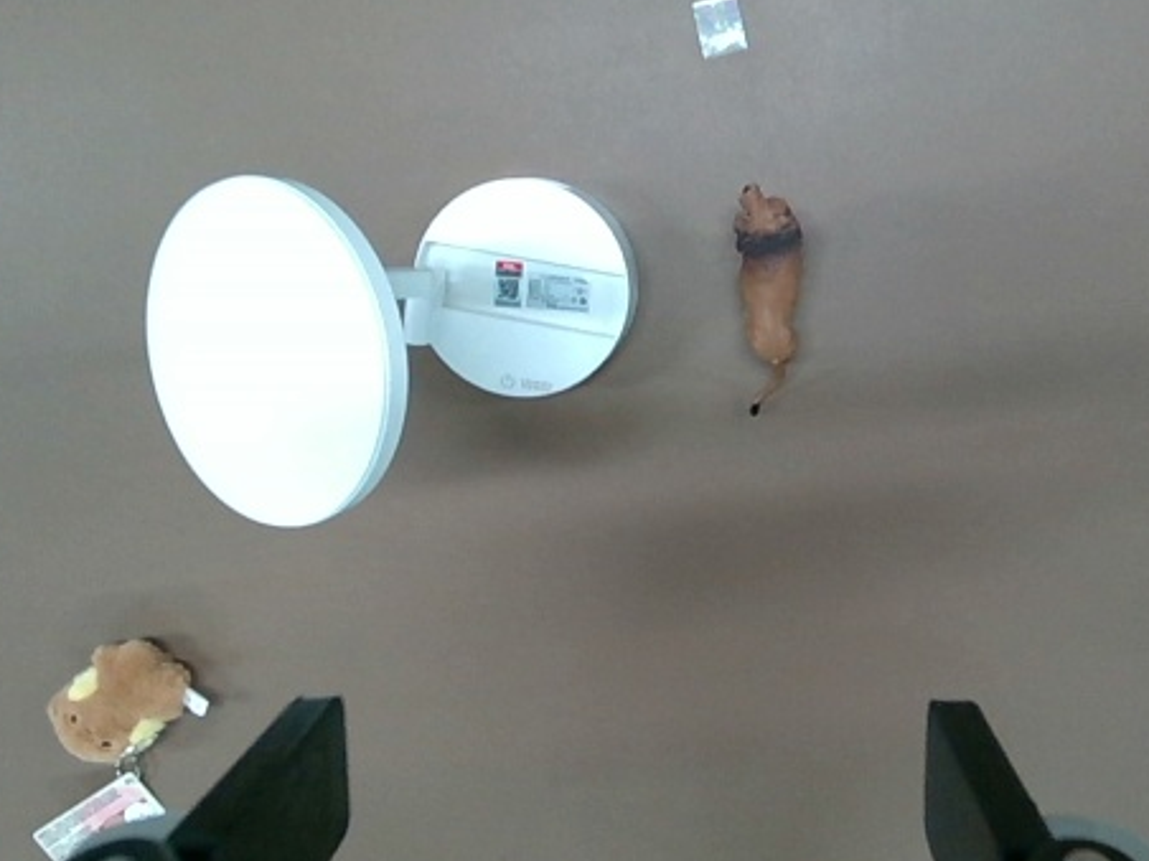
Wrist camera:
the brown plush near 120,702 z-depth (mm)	584
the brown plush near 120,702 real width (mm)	56
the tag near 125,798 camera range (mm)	626
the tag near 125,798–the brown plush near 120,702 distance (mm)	91
